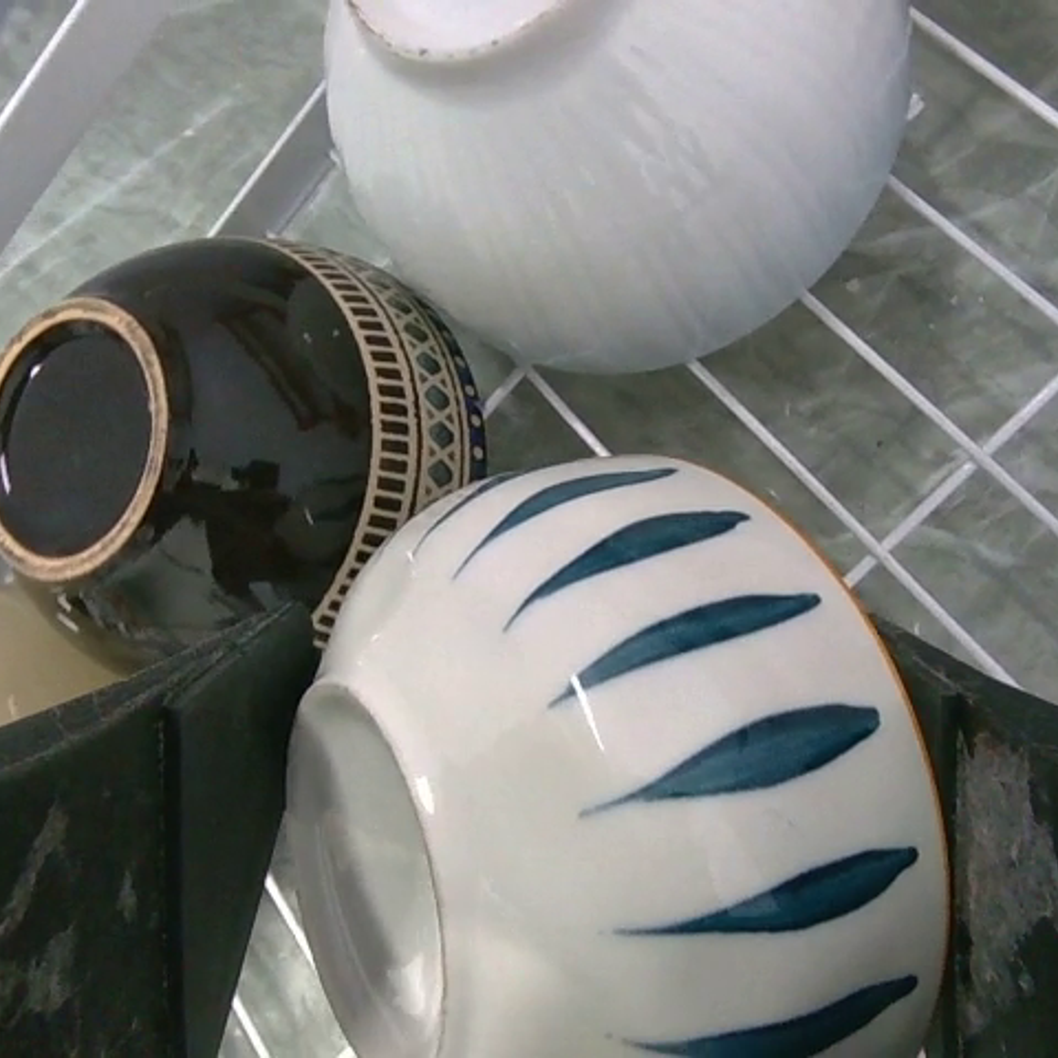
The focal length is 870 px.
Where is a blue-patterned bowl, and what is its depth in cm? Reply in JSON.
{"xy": [618, 805], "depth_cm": 8.9}
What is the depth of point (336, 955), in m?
0.114
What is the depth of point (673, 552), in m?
0.106
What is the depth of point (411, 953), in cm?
10.4
